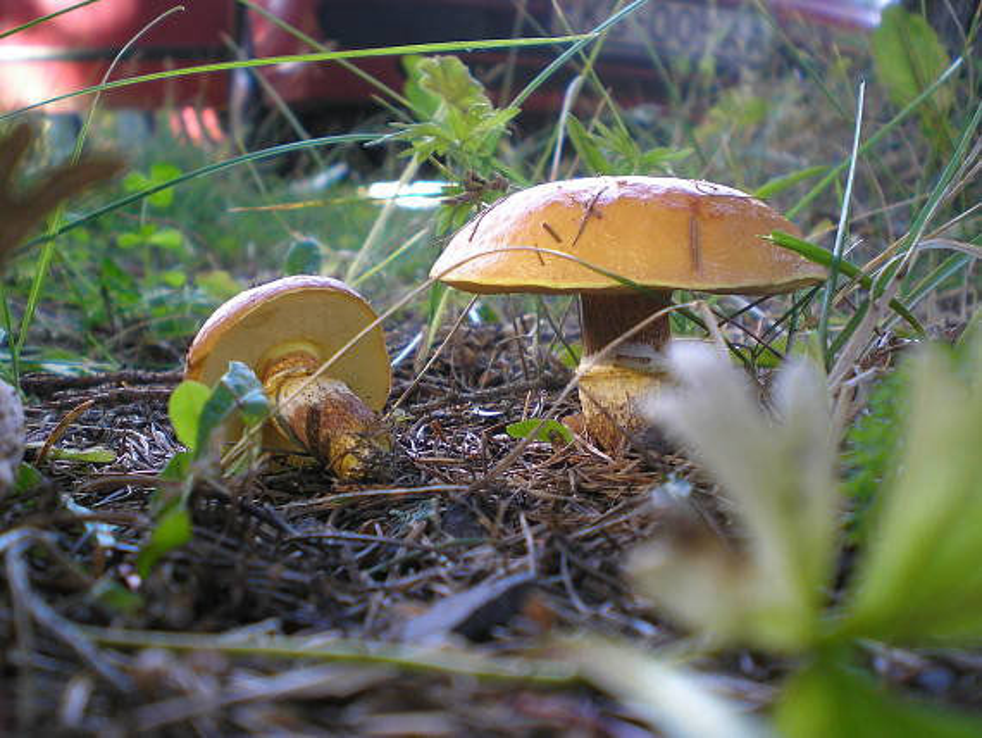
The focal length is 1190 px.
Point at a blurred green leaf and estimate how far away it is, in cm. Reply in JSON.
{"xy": [758, 497], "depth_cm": 14.6}
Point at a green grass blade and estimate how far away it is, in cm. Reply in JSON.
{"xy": [59, 212], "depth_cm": 24.5}
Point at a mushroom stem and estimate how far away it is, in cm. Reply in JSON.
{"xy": [622, 362], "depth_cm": 27.2}
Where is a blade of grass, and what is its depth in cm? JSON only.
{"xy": [205, 171], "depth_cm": 25.3}
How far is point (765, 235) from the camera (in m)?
0.25
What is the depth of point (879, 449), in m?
0.19
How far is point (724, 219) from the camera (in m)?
0.25
